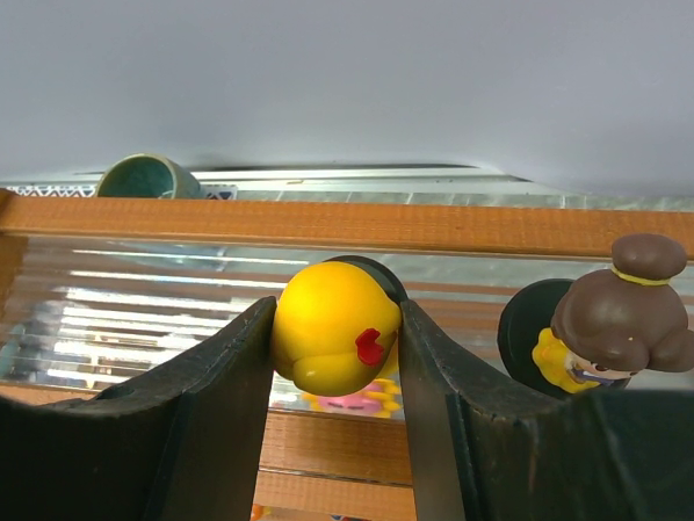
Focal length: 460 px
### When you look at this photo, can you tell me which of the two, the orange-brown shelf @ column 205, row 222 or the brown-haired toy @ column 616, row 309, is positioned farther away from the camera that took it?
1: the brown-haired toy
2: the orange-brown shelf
2

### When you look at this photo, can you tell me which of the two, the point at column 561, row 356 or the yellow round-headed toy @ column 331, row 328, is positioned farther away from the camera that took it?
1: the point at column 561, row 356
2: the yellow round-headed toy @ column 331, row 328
1

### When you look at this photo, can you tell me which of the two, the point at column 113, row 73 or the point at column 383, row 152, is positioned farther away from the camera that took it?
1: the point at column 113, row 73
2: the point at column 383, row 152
2

